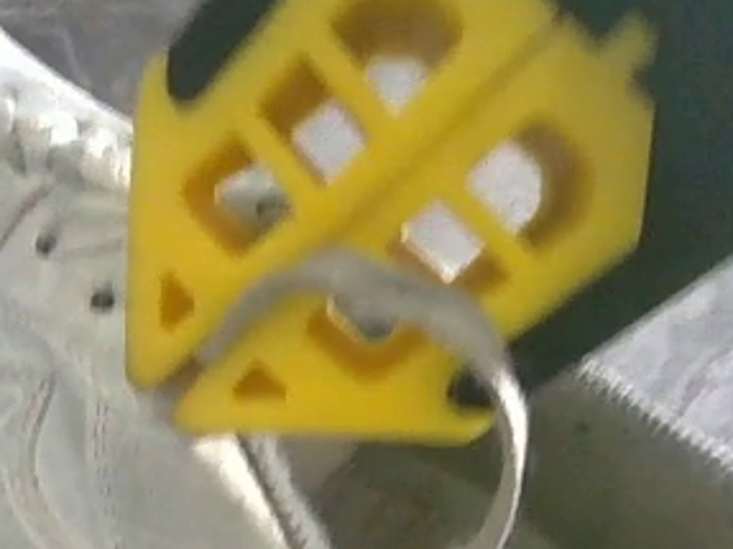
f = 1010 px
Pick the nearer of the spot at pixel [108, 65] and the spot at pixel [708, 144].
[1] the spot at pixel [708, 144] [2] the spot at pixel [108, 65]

1

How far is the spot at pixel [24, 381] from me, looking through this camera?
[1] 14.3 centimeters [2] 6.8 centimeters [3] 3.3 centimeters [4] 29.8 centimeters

1

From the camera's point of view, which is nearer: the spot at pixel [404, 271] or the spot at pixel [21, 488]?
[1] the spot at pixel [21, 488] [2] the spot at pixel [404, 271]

2

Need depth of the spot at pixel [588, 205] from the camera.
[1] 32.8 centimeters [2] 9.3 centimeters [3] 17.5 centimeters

2

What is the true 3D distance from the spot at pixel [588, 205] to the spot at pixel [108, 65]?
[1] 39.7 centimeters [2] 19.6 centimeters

2

